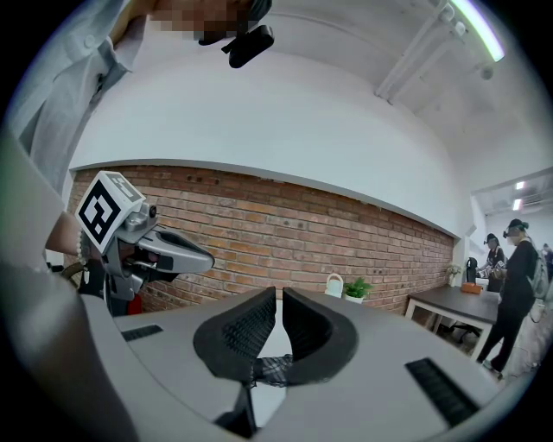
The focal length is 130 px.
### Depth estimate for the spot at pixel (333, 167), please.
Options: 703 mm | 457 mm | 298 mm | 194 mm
703 mm

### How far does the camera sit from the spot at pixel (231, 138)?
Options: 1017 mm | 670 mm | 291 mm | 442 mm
670 mm

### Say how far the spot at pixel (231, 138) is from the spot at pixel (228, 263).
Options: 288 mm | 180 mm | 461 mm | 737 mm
737 mm

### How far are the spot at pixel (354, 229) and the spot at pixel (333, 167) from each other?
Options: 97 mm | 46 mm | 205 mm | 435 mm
435 mm

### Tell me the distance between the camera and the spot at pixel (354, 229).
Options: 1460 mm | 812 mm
812 mm

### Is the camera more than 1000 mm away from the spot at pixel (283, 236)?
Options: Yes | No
No

